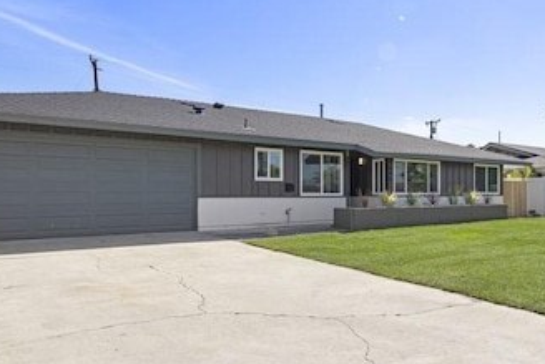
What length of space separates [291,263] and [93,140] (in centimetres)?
671

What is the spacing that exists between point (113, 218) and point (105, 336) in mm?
8483

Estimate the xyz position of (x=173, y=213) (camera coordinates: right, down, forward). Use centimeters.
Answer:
(-267, 92, 1298)

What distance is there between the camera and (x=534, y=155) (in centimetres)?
2429

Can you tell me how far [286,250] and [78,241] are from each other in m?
4.91

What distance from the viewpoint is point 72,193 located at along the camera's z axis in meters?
11.8

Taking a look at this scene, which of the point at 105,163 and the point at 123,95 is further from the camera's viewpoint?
the point at 123,95

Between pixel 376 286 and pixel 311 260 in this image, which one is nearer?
pixel 376 286

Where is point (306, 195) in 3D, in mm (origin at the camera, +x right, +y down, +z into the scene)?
(1194, 483, 15084)

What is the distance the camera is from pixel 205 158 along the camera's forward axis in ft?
44.1

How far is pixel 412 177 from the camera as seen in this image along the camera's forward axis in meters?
17.3

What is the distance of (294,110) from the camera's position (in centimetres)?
2137

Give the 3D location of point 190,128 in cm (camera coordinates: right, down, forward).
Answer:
(-211, -136, 1254)

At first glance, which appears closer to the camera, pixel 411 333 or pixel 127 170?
pixel 411 333

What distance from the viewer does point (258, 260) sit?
832cm

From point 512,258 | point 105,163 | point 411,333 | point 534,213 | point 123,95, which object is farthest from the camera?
point 534,213

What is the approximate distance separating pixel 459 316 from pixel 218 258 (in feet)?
16.4

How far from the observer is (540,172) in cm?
2231

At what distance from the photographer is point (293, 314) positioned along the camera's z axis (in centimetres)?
476

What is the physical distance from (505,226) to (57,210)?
13167 mm

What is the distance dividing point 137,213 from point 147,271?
5.52 metres

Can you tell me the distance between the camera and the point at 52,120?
10.9 metres

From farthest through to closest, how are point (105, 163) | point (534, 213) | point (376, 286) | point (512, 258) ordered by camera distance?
point (534, 213), point (105, 163), point (512, 258), point (376, 286)
